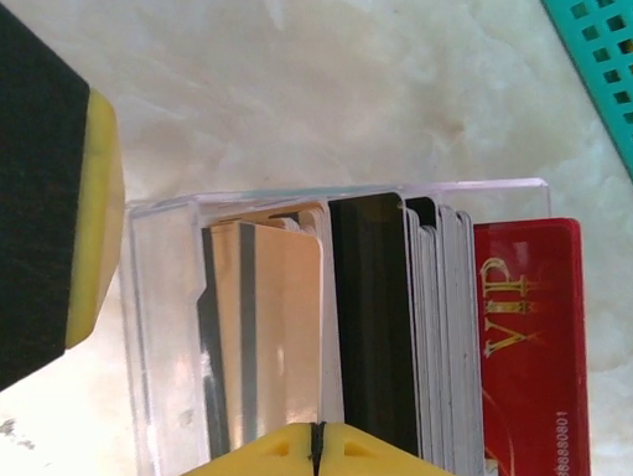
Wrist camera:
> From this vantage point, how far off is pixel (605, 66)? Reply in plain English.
I'd say 21.4 centimetres.
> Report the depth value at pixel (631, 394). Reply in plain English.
Estimated at 24.6 centimetres.
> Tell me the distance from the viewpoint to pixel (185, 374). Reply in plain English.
Approximately 16.3 centimetres.
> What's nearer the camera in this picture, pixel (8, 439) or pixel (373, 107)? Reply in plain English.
Pixel (8, 439) is nearer the lens.
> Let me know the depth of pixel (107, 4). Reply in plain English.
The camera is 15.9 centimetres from pixel (107, 4).
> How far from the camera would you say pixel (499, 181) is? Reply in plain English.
Pixel (499, 181) sits about 21.6 centimetres away.
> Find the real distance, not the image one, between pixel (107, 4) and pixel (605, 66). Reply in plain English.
20.0 centimetres
